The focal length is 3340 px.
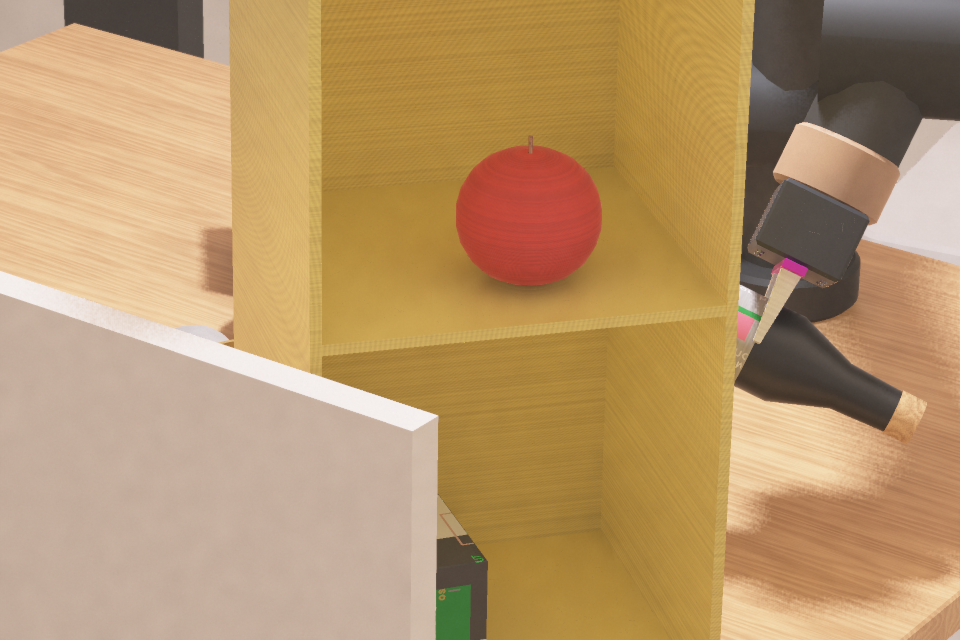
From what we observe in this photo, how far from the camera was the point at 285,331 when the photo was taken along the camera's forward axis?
6.179ft

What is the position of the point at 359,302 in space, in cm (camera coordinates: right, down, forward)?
(-6.8, -1.0, 187.4)

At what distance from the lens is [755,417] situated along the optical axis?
2344mm

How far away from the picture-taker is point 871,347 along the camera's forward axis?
8.050ft

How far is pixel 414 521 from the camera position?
60.48 inches

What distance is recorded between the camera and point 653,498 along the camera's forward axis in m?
2.05

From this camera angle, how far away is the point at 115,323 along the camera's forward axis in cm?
161.6

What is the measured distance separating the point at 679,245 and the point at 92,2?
89.94 inches

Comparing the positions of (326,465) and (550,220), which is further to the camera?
(550,220)

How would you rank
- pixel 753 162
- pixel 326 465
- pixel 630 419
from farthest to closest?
1. pixel 753 162
2. pixel 630 419
3. pixel 326 465

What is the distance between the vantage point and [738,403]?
236.4 centimetres

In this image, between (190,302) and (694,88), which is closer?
(694,88)

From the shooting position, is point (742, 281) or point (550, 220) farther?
point (742, 281)

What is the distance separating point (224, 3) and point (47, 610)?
430.2cm

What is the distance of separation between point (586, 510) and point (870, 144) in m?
0.30

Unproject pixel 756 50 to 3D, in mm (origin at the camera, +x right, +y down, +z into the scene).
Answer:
(202, -197, 2441)

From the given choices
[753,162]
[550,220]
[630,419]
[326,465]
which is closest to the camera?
[326,465]

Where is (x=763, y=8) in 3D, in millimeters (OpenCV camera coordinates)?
(206, -226, 2423)

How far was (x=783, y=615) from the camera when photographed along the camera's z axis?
2089mm

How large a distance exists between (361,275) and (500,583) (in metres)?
0.29

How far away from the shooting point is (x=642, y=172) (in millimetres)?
2010

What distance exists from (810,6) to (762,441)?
0.33 metres

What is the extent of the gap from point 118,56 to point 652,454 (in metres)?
1.08
